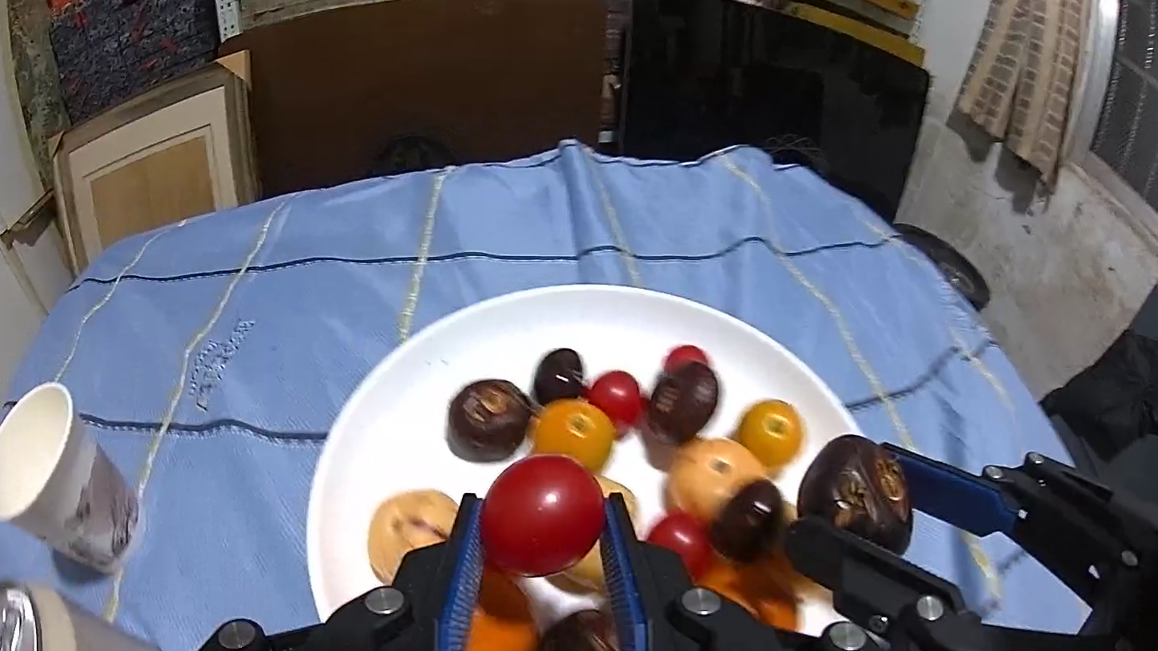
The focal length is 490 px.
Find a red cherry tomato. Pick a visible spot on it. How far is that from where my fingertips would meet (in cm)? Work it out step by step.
Where the fingertips would meet: pixel (539, 516), depth ≈ 13.1 cm
Red cherry tomato: pixel (545, 509), depth ≈ 10.5 cm
Ahead = object depth − fingertip depth = 10.5 − 13.1 = -2.6 cm
Right of the fingertips ≈ 0.1 cm
Down from the fingertips ≈ -0.8 cm
Straight-line distance = √(ahead² + right² + down²) = √((-2.6)² + 0.1² + (-0.8)²) = 2.7 cm
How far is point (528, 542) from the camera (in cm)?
10.4
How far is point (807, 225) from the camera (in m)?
0.411
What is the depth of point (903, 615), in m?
0.078
